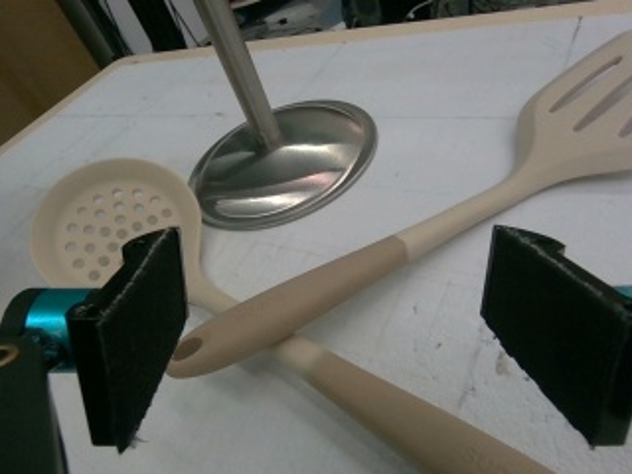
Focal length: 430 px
Pixel (x=480, y=395) appears at a camera distance of 0.17 m.
Between the beige skimmer at (x=103, y=222) and pixel (x=435, y=78), the one that lies farther from the camera is pixel (x=435, y=78).
The camera sees the slotted turner at (x=605, y=103) at a depth of 0.23 m.
The vector from the beige skimmer at (x=103, y=222) to pixel (x=488, y=208) has a length of 0.23 m.
Taking depth into account, pixel (x=577, y=397) and the slotted turner at (x=605, y=103) are 0.21 m apart.
Pixel (x=488, y=151) and pixel (x=480, y=395) are 0.15 m apart.
